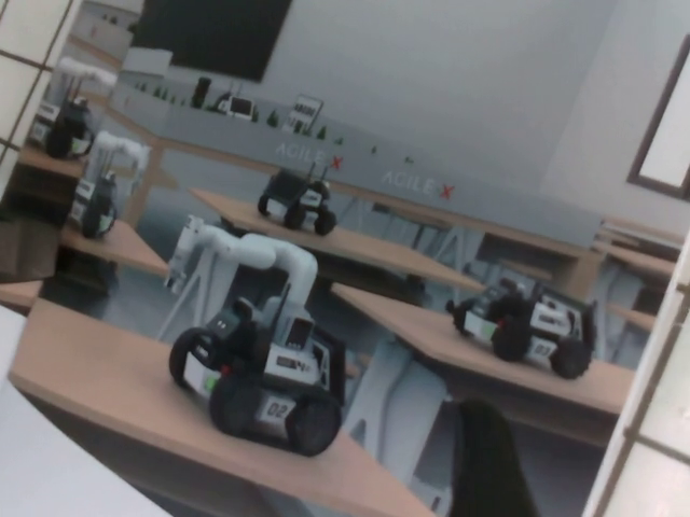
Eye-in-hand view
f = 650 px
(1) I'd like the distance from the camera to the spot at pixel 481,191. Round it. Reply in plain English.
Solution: In this image, the depth of the spot at pixel 481,191 is roughly 8 inches.
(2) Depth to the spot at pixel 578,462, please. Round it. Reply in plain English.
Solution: The spot at pixel 578,462 is at a depth of 7 inches.
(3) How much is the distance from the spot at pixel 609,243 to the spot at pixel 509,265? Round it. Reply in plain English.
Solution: Measured point to point, the spot at pixel 609,243 and the spot at pixel 509,265 are 1 inch apart.
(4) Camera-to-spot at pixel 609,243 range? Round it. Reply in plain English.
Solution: The spot at pixel 609,243 sits 7 inches from the camera.
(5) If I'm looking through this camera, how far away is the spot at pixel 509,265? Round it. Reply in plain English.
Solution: In camera coordinates, the spot at pixel 509,265 has a depth of 7 inches.
